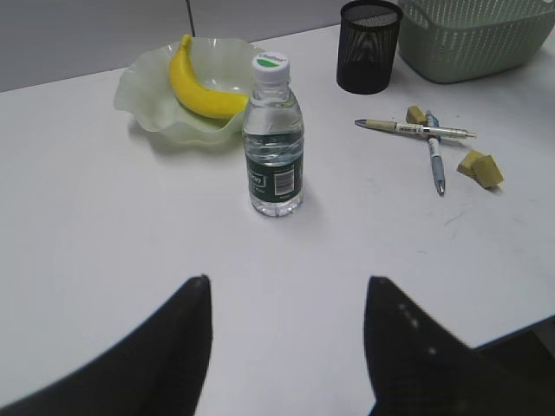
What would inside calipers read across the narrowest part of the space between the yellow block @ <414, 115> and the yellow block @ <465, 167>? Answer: ~6.7 cm
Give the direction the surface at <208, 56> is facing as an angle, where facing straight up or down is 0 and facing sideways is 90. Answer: ~61 deg
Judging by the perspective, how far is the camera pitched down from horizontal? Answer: ~49 deg
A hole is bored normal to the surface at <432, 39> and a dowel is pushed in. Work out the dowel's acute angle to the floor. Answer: ~7 deg
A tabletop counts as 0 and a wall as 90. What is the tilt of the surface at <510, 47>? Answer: ~79 deg
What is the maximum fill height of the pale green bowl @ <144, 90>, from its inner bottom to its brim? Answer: ~5.2 cm
